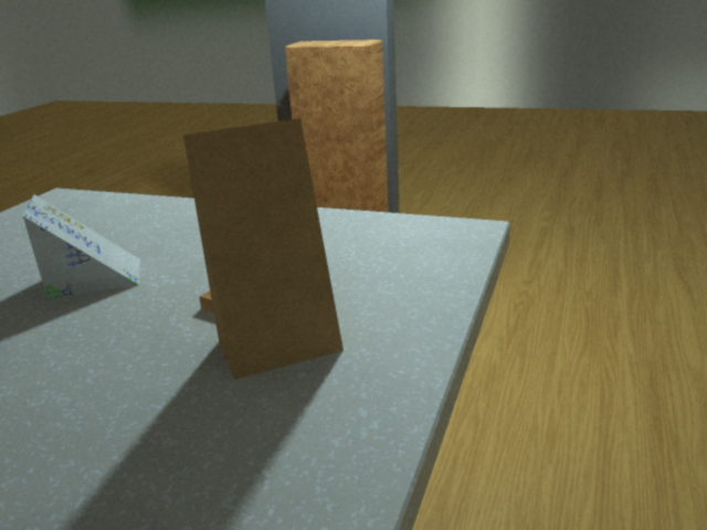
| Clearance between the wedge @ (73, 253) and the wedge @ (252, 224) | 14cm |
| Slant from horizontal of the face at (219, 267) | 71° |
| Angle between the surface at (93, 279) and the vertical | 0° |
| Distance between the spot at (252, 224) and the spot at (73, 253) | 22cm |
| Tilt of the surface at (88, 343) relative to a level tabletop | 0° |
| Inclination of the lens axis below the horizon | 25° |
